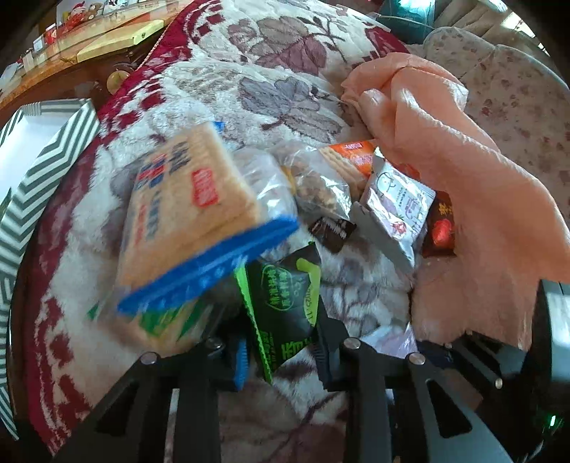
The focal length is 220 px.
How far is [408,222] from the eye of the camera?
0.434ft

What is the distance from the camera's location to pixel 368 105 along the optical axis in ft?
0.72

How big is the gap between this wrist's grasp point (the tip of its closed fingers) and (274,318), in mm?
43

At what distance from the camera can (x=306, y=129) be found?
7.80 inches

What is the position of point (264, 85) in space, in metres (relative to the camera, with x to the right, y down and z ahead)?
(-0.021, -0.189, 0.207)

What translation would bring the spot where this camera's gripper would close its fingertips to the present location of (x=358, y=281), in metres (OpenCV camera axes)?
(0.055, -0.009, 0.018)

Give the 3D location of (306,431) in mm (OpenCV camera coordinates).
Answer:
(16, 125, 107)

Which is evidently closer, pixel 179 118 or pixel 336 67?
pixel 179 118

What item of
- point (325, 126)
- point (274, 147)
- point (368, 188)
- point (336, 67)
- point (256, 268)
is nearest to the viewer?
point (256, 268)

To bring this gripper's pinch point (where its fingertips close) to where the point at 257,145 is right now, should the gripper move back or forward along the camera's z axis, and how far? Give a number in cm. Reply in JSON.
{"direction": "forward", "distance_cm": 3.7}

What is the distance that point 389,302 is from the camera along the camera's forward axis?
0.16 m

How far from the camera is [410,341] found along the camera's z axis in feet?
0.47

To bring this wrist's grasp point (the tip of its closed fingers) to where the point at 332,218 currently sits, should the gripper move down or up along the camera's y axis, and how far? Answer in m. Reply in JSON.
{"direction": "up", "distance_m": 0.054}

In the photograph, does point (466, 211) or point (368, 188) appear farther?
point (466, 211)

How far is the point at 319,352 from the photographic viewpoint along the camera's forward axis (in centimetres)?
8.2

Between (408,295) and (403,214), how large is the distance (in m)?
0.09

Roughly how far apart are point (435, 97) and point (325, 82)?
7.13 inches

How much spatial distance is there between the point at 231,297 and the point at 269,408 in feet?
0.25

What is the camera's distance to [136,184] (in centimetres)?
10.0

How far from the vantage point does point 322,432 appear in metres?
0.11

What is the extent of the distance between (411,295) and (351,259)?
88mm

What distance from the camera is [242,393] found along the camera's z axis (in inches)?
4.15

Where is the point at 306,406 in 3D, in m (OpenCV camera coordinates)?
(0.016, 0.105, 0.114)

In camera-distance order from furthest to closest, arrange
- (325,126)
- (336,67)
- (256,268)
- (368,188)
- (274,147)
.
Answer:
(336,67)
(325,126)
(274,147)
(368,188)
(256,268)

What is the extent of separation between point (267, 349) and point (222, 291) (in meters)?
0.03

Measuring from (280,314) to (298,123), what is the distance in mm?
190

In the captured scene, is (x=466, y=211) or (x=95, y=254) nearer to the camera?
(x=95, y=254)
